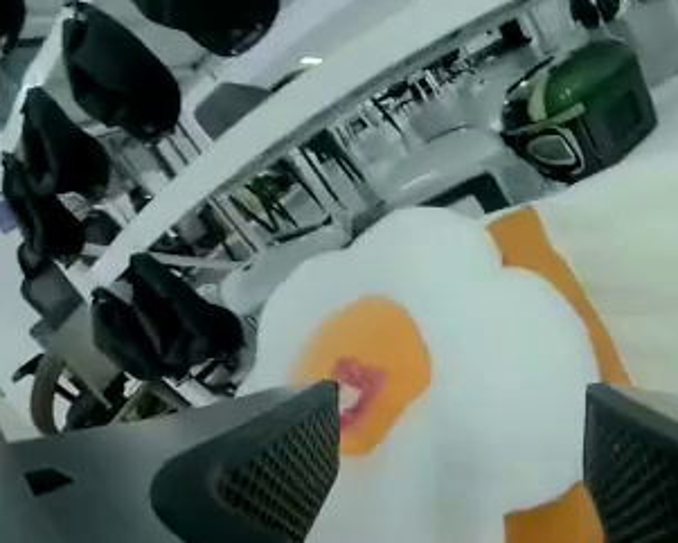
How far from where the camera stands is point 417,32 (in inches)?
13.32

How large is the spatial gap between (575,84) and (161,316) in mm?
921

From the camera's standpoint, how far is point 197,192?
541mm

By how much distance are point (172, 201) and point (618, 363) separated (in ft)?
2.081

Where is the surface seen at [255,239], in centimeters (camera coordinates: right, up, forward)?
(-30.5, 11.0, 128.8)

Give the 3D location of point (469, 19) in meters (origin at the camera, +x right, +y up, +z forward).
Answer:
(0.135, 0.297, 0.309)

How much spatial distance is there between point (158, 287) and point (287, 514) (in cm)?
62.0

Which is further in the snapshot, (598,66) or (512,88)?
(512,88)

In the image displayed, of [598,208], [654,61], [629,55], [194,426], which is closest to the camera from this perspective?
[194,426]

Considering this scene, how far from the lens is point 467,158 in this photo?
597mm

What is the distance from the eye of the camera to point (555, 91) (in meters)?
0.519

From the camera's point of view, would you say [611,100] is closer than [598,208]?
No

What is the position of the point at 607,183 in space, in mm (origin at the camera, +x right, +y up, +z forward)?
(289, 92, 284)

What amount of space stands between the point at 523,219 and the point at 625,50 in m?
0.580

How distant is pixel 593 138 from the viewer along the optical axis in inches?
20.01

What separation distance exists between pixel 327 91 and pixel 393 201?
0.349 m

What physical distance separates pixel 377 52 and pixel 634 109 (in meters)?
0.610

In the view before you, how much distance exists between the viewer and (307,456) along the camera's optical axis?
8.9cm

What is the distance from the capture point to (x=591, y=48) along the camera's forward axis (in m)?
0.496

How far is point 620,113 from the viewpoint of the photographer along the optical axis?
19.39 inches

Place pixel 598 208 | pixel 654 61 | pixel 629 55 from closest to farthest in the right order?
pixel 598 208 → pixel 629 55 → pixel 654 61

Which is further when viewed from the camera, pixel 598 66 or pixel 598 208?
pixel 598 66

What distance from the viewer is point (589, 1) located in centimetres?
155.7
